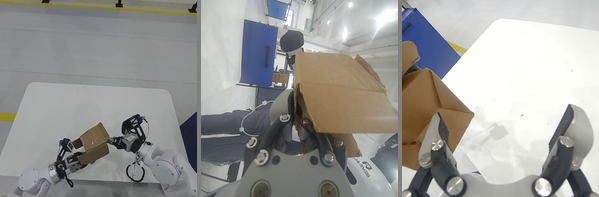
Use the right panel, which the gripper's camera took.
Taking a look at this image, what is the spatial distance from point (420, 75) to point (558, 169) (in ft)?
0.435

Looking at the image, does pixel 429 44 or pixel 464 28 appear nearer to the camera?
pixel 429 44

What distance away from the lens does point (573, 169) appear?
7.5 centimetres

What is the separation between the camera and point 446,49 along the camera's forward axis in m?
1.309

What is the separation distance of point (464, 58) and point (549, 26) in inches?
16.15

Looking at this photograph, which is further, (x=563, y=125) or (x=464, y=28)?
(x=464, y=28)

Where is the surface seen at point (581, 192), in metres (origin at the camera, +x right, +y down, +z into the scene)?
(0.049, 0.057, 0.067)

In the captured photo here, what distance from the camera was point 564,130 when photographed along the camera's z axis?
82 millimetres

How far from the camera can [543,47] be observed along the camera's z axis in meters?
0.465

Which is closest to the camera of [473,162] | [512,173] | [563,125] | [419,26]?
[563,125]

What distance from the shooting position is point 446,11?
10.877ft

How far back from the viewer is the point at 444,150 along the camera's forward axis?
0.079 metres

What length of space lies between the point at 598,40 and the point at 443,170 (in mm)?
536

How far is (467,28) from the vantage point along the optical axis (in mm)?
2336

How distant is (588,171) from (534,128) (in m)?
0.150

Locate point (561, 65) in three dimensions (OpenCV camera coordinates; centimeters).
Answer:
(20.2, -10.6, 39.9)

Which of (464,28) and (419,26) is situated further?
(464,28)

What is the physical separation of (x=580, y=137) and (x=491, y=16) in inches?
102.60

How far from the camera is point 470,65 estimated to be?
0.580 m

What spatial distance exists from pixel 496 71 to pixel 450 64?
1.107m

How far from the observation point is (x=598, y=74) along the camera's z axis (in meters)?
0.341

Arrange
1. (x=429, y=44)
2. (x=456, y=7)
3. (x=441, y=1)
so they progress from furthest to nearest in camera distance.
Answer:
(x=441, y=1)
(x=456, y=7)
(x=429, y=44)

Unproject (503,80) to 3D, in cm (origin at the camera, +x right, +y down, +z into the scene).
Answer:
(1.8, -7.0, 46.0)
